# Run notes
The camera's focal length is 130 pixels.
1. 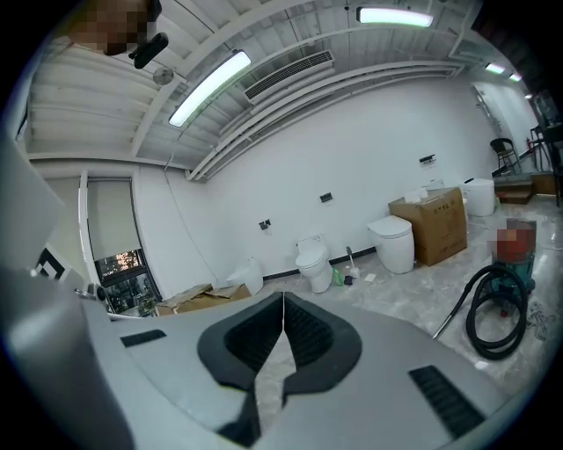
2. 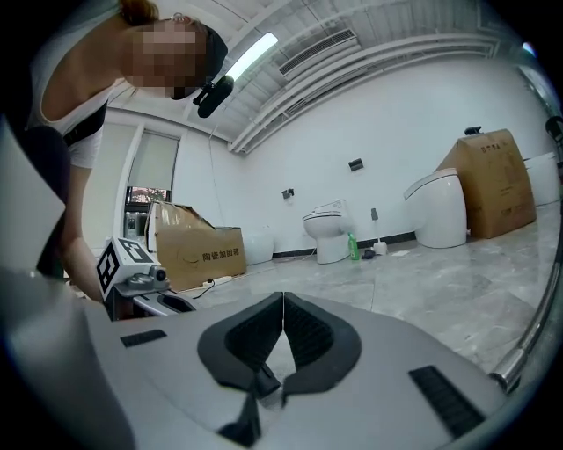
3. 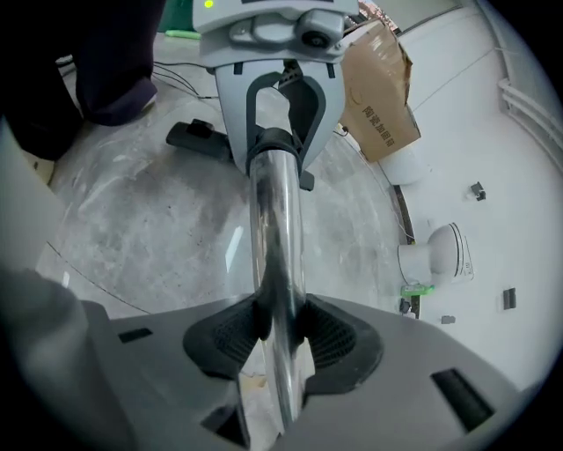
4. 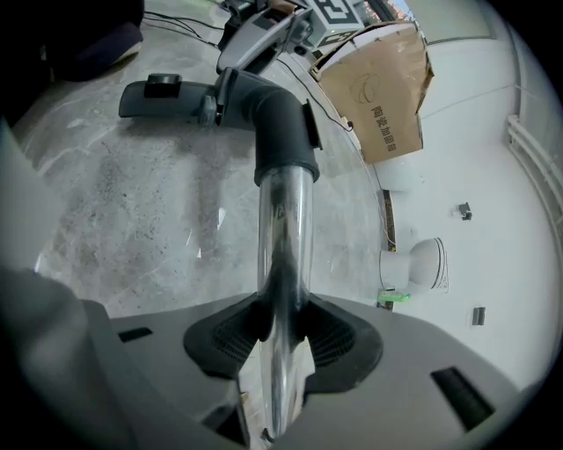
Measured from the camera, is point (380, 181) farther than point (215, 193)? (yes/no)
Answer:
yes
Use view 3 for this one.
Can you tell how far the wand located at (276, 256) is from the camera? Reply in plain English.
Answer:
It's 8 centimetres away.
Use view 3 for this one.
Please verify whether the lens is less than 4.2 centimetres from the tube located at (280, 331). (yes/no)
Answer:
no
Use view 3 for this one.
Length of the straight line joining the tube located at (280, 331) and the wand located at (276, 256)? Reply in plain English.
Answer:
5 centimetres
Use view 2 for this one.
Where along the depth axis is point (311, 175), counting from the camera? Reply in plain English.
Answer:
It's about 195 centimetres away.
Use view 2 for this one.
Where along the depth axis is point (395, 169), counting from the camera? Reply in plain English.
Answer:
Around 126 centimetres.
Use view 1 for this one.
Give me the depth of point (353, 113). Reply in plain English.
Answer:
Its depth is about 160 centimetres.
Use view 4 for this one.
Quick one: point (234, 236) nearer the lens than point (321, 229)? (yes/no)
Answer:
yes
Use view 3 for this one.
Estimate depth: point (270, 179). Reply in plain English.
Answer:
About 9 centimetres.
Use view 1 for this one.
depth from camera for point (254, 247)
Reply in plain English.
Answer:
249 centimetres or so.
